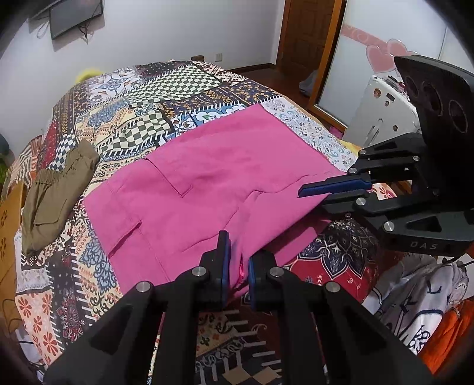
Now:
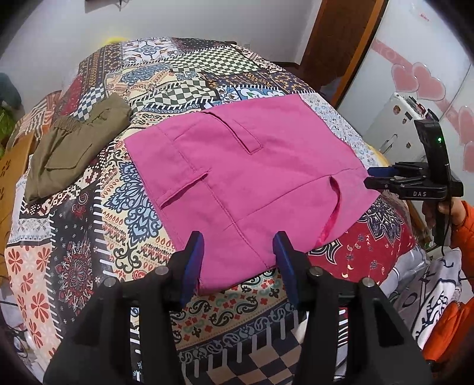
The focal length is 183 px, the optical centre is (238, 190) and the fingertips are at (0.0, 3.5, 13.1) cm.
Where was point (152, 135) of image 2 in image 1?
[101, 190]
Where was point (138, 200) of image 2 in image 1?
[101, 255]
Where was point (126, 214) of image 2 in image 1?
[94, 268]
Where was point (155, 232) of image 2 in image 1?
[114, 283]
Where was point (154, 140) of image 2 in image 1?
[103, 195]
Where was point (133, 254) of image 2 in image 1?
[103, 302]
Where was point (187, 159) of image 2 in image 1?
[126, 210]
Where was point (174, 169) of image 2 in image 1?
[117, 221]
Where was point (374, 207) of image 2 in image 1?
[337, 232]
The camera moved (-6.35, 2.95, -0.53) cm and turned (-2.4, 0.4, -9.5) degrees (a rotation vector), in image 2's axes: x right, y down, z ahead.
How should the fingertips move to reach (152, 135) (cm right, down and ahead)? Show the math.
In image 1: (101, 190)
Lens distortion: too large to triangulate
Depth ≈ 17.3 cm
Right of the camera ≈ -9.2 cm
Down from the camera ≈ -5.9 cm
From the fingertips = (right, down, depth) − fingertips = (-9.2, -5.9, 17.3) − (0.0, 3.5, 13.1) = (-9.2, -9.4, 4.2) cm
Would closing now pinch that exact spot? no
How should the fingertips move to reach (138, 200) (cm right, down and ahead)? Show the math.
In image 1: (101, 255)
Lens distortion: too large to triangulate
Depth ≈ 15.2 cm
Right of the camera ≈ -9.3 cm
Down from the camera ≈ 0.9 cm
From the fingertips = (right, down, depth) − fingertips = (-9.3, 0.9, 15.2) − (0.0, 3.5, 13.1) = (-9.3, -2.6, 2.1) cm
Would closing now pinch that exact spot? no
